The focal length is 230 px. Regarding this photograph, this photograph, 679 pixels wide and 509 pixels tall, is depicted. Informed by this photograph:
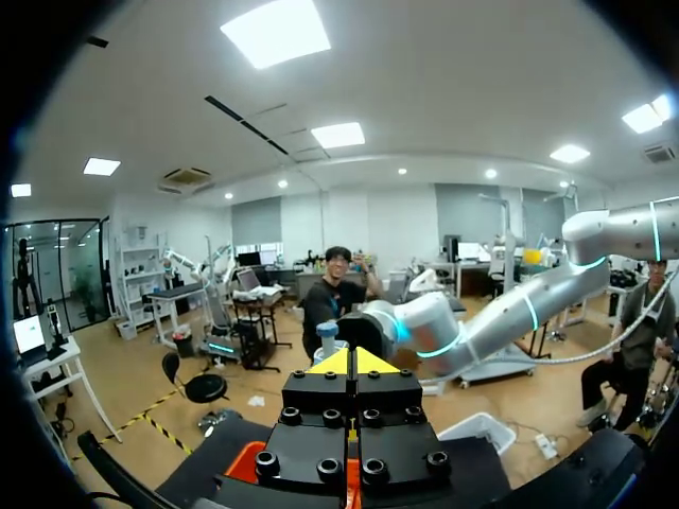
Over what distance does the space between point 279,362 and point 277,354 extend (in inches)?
7.08

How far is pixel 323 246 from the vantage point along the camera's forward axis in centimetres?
524.3

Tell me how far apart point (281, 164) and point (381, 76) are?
246.7cm

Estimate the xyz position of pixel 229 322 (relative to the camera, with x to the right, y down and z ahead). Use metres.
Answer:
(-1.476, 0.703, 2.413)

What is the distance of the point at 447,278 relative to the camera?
3.912m

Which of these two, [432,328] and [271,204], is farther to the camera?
[271,204]

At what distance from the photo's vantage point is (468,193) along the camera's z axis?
15.032 feet

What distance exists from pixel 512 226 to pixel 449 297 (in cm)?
454.6

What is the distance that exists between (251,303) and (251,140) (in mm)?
2018

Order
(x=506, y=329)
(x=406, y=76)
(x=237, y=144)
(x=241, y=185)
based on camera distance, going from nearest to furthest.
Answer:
1. (x=506, y=329)
2. (x=406, y=76)
3. (x=237, y=144)
4. (x=241, y=185)

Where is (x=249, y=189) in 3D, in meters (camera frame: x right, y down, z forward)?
(-2.098, -1.590, 4.182)

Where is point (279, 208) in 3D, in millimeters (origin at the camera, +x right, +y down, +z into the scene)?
(-1778, -1433, 5340)

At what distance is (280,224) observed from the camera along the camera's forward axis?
5.375 meters

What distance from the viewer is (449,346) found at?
37.2 centimetres

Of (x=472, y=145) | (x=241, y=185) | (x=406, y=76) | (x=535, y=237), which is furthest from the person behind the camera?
(x=535, y=237)

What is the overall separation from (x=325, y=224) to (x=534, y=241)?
17.608ft

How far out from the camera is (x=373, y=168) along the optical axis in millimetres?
3698

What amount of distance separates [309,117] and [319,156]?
1.215 m

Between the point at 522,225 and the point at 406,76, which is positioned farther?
the point at 522,225

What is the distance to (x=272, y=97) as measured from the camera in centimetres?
155.5

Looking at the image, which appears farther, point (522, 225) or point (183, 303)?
point (522, 225)

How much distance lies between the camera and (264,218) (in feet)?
17.820

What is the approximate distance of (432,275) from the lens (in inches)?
81.32
